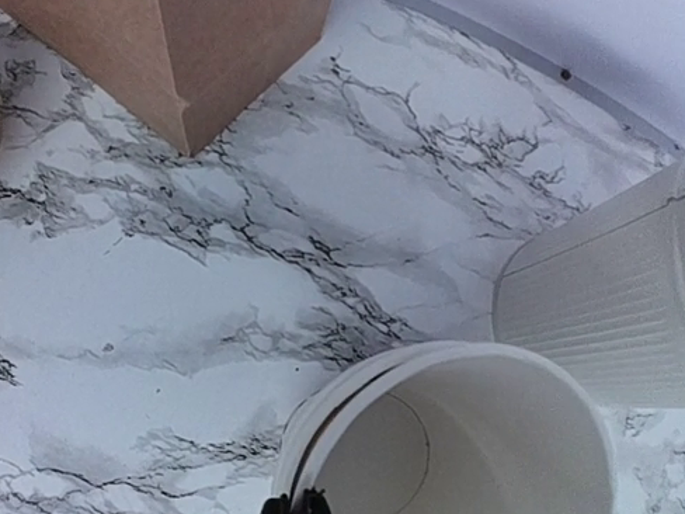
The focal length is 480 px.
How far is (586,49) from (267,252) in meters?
0.293

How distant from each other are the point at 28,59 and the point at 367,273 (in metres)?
0.254

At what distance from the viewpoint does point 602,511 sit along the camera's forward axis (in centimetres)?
10.4

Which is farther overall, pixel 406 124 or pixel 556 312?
pixel 406 124

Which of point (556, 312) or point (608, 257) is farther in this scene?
point (556, 312)

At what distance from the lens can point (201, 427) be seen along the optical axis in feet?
0.723

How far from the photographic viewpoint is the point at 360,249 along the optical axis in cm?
26.1

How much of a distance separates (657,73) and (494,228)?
20.8cm

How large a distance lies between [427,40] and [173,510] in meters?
0.327

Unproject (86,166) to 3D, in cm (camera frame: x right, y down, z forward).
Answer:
(-14.2, -5.2, 24.0)

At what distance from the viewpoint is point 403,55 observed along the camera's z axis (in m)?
0.302

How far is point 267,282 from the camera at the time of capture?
24.6 centimetres

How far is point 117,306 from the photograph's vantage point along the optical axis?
226 mm

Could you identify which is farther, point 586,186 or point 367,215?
point 586,186

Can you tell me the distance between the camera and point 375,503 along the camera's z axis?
163mm

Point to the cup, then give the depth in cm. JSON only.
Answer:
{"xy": [469, 489], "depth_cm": 14.5}

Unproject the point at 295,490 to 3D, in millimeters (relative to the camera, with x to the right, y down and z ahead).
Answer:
(-8, 46, 87)

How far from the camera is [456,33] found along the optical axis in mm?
318
